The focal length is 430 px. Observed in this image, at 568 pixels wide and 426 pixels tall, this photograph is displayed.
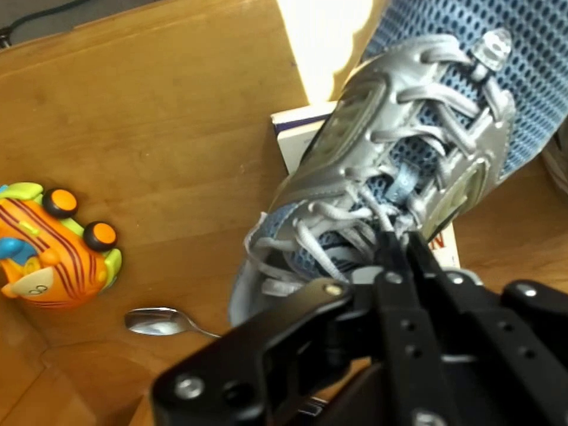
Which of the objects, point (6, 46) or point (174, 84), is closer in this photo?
point (174, 84)

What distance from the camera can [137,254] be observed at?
431 mm

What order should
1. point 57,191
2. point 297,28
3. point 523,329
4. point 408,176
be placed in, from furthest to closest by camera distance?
1. point 57,191
2. point 297,28
3. point 408,176
4. point 523,329

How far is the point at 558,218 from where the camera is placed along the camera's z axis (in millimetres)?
344

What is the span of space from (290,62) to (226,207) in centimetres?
13.8

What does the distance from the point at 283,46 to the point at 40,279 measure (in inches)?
10.79

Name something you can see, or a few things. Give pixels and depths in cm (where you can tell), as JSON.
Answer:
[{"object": "blue-and-silver running shoe", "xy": [349, 142]}, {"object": "toy car", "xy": [54, 255], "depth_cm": 37.6}, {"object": "spoon", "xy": [158, 321], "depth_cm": 45.2}]

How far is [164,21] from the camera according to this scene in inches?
12.65

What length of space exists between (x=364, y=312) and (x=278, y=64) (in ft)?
0.806

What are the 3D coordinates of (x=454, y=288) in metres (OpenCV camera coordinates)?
(0.048, 0.021, 0.119)

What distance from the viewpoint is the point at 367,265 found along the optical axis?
0.168m

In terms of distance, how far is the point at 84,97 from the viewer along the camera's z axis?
35.9 cm

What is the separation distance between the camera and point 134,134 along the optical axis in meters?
0.368

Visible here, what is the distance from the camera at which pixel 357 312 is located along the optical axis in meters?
0.120

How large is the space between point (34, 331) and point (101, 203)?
0.207 m

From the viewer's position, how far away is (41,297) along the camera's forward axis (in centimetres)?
39.3

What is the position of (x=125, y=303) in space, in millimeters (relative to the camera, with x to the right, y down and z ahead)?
(-164, 95, 467)
